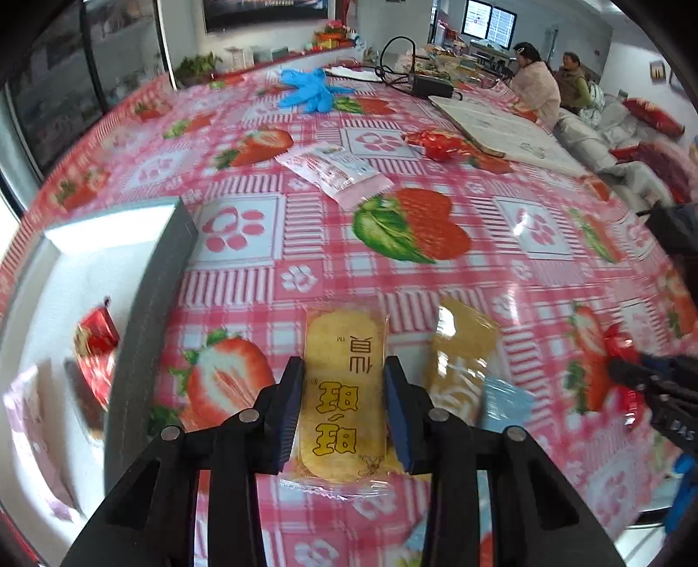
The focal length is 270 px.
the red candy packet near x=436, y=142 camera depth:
208 mm
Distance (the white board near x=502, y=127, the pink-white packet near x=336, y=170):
317 mm
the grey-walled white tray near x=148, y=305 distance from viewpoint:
113 mm
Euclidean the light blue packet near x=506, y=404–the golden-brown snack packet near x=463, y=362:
34 mm
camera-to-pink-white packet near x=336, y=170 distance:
179 mm
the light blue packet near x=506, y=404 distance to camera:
110 mm
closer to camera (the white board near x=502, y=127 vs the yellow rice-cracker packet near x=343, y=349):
The yellow rice-cracker packet
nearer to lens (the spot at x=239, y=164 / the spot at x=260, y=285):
The spot at x=260, y=285
